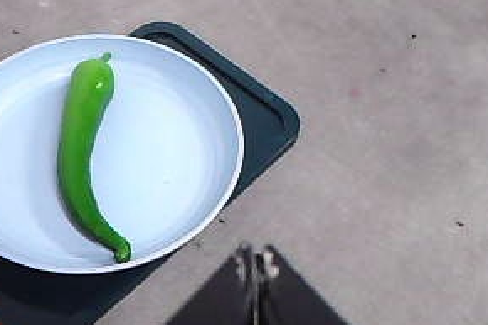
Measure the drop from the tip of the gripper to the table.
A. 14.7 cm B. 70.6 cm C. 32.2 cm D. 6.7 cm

C

